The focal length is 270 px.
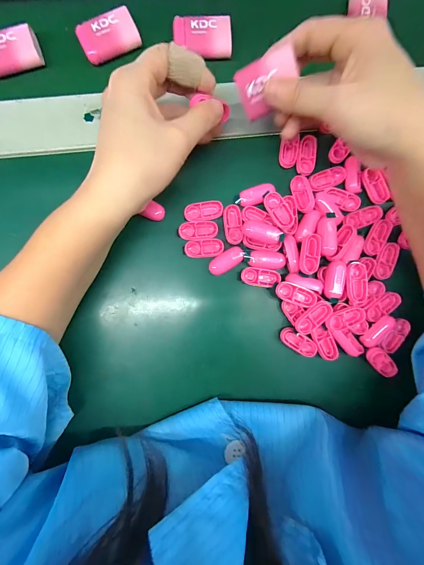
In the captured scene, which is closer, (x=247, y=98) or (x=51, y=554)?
(x=51, y=554)

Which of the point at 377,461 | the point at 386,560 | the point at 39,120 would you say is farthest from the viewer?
the point at 39,120

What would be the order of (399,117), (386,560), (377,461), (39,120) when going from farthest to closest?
(39,120) > (377,461) > (399,117) > (386,560)

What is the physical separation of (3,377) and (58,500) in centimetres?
8.1

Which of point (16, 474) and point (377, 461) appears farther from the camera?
point (377, 461)

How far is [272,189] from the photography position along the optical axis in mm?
241

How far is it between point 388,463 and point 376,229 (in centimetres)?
18.4

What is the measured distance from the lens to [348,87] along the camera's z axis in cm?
17.0

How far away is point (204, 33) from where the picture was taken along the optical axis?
24.5 cm

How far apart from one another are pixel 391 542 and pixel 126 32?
1.335 feet

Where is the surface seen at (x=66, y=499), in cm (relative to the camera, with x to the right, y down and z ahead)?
(-8.9, 13.2, 16.7)

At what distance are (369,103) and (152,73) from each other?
13.7 cm

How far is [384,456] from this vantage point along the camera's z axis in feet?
0.626

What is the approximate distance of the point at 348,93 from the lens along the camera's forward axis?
0.171 metres

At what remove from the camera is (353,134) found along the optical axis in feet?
0.587

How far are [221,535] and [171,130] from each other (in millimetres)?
246

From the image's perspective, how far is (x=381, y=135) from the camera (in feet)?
0.567

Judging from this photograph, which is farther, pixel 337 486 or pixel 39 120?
pixel 39 120

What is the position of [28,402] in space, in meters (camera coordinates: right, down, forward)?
(-0.118, 0.077, 0.177)

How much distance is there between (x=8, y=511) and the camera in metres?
0.156

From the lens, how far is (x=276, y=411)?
0.233 metres

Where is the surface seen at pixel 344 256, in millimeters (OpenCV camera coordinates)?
(117, -23, 242)

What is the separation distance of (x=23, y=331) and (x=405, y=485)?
0.257 m
